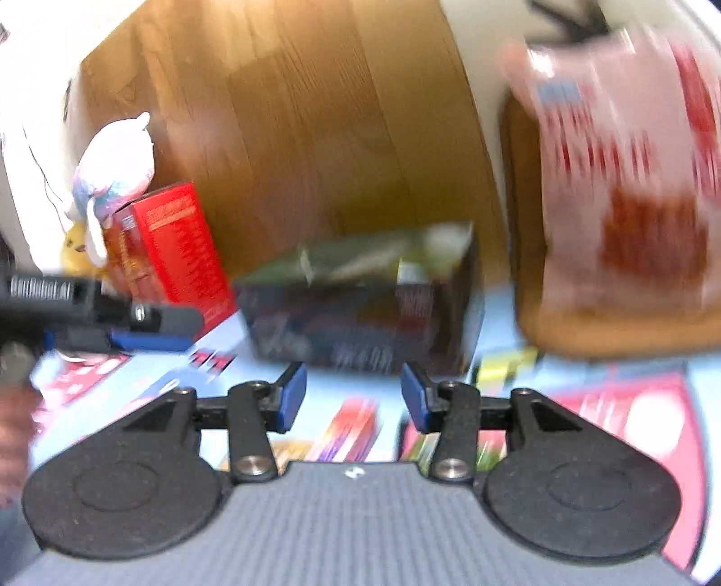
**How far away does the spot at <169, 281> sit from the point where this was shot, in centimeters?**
Roughly 36.3 cm.

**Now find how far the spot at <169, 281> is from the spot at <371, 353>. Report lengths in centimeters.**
They're about 27.0 cm apart.

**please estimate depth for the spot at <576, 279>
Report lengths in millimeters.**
Approximately 231 mm.

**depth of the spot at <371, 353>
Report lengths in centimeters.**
That's 24.5 cm.

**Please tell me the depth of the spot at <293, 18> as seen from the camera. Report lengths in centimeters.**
25.9 cm or so.

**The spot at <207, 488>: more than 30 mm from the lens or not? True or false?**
True

